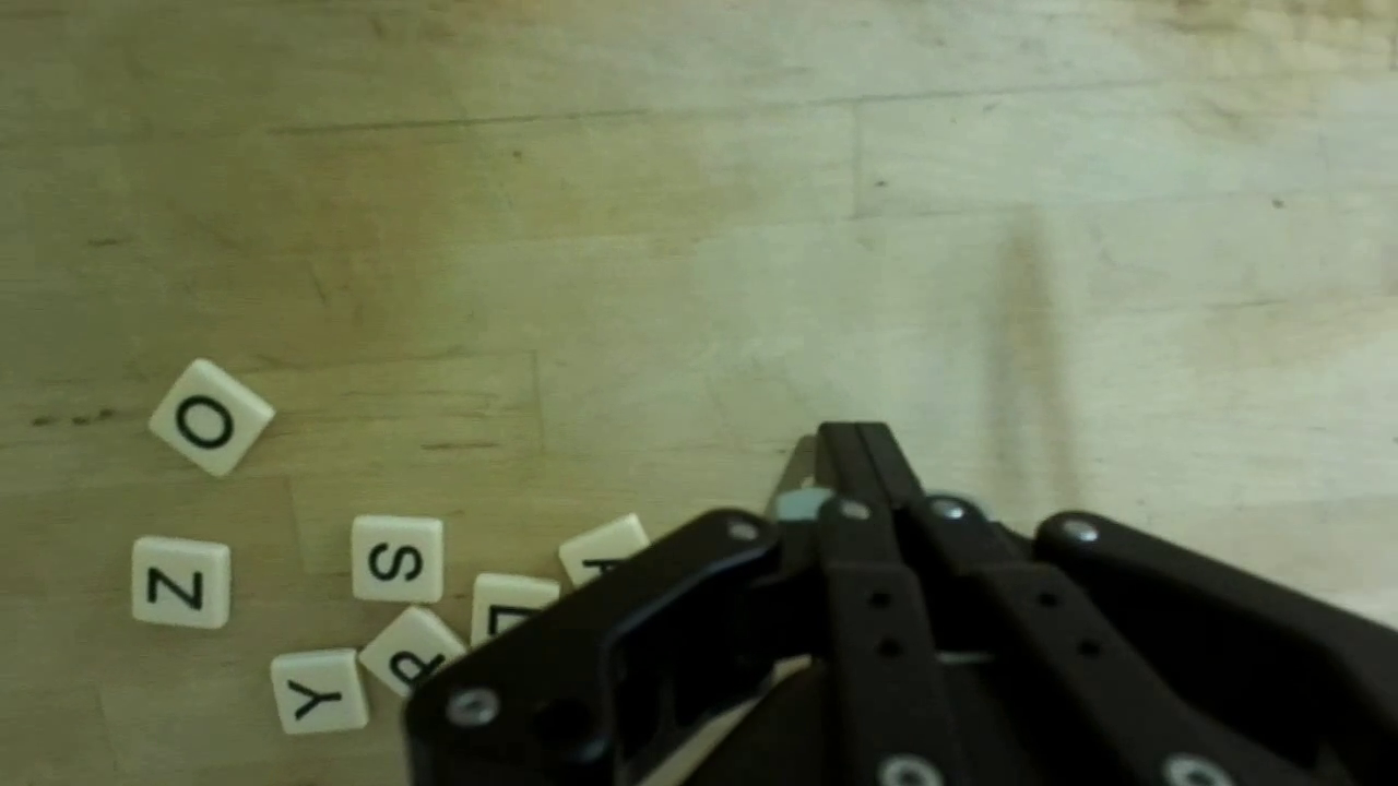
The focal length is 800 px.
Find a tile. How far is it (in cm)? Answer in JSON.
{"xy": [415, 647], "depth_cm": 17.9}
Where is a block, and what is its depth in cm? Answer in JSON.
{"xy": [211, 418], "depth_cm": 16.6}
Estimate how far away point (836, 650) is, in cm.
8.8
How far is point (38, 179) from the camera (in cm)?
15.9
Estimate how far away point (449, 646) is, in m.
0.179
